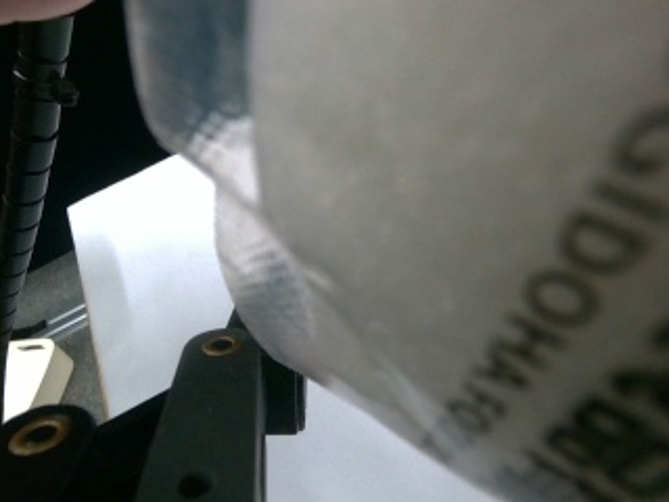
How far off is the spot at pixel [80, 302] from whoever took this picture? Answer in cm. 124.7 cm
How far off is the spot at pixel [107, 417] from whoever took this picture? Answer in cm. 24.4 cm
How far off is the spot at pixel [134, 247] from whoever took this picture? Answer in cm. 32.4 cm
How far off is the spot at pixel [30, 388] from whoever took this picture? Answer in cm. 100.7 cm
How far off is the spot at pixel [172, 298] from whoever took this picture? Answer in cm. 28.7 cm
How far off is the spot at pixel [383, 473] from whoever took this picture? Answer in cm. 19.5 cm
